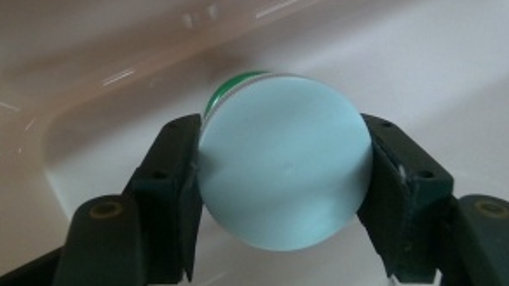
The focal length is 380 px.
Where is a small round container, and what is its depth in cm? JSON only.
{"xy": [285, 140], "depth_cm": 8.2}
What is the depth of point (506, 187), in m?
0.164
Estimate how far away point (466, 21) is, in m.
0.153
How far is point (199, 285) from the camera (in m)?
0.158
